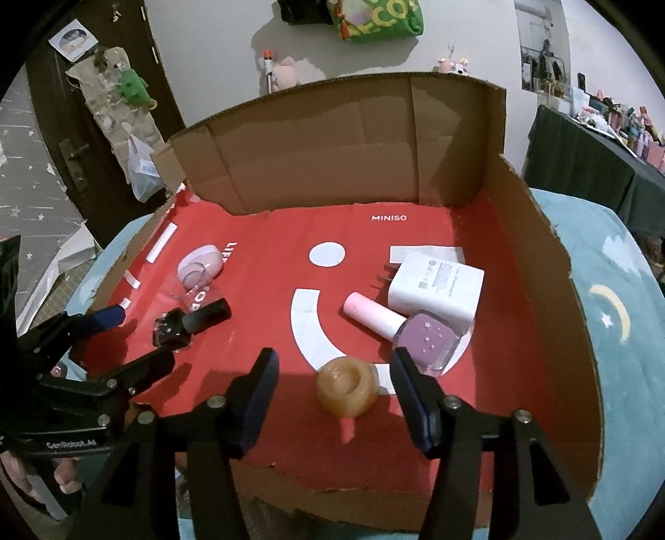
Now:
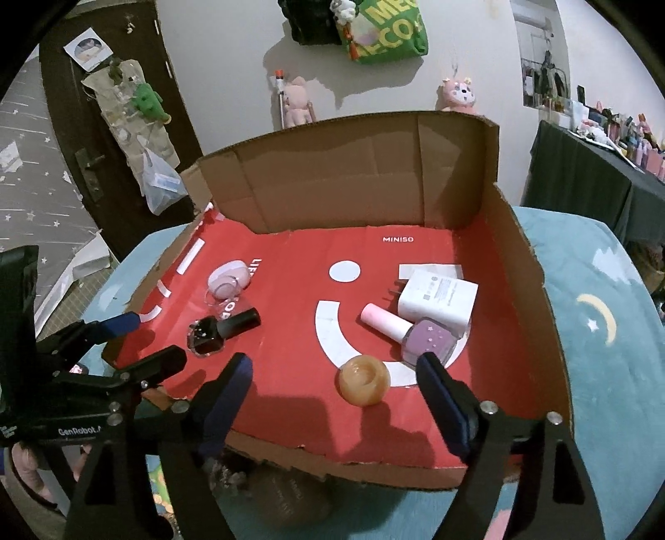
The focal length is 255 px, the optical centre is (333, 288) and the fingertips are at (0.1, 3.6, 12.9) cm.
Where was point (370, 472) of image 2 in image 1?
[350, 504]
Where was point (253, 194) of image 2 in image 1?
[228, 171]
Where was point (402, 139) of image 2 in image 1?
[393, 105]
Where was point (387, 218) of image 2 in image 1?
[377, 195]
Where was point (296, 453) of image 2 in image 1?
[265, 474]
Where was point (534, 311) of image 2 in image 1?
[555, 304]
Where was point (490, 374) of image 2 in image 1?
[498, 380]
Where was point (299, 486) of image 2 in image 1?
[270, 513]
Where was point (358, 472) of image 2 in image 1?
[335, 506]
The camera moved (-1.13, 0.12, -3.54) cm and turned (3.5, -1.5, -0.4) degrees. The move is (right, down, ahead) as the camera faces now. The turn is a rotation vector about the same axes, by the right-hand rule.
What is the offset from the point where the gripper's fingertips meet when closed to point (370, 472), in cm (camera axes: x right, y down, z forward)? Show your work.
Same point in image 1: (350, 504)
Lens distortion: too large to triangulate
Estimated depth ≈ 11.3 cm
Right of the camera ≈ 2.0 cm
Down from the camera ≈ 10.2 cm
From the fingertips = (right, down, depth) - fingertips = (2.0, 10.2, 11.3) - (0.1, 3.6, 12.9) = (1.9, 6.6, -1.6) cm
Would closing now pinch that exact spot? no
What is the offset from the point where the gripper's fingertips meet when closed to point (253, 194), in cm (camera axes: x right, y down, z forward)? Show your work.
Same point in image 1: (228, 171)
Lens distortion: too large to triangulate
Estimated depth ≈ 31.1 cm
Right of the camera ≈ -10.6 cm
Down from the camera ≈ -12.5 cm
From the fingertips = (right, down, depth) - fingertips = (-10.6, -12.5, 31.1) - (0.1, 3.6, 12.9) = (-10.7, -16.1, 18.2) cm
Would closing now pinch that exact spot? no
